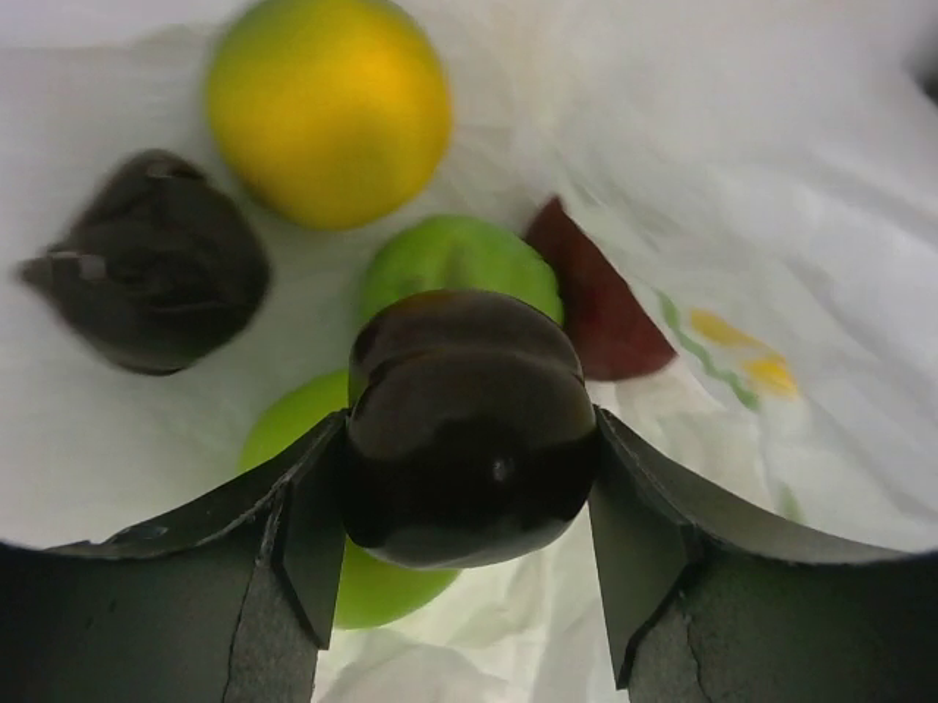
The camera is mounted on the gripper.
### Please report the distance between the lens and the lime-green fruit at (x=503, y=270).
198 mm

### Find the left/right offset of the lime-green fruit at (x=503, y=270) relative to the tips of the gripper.
Right: 11 mm

### Which way is the green apple at (x=378, y=592) from the gripper, left or right?
Left

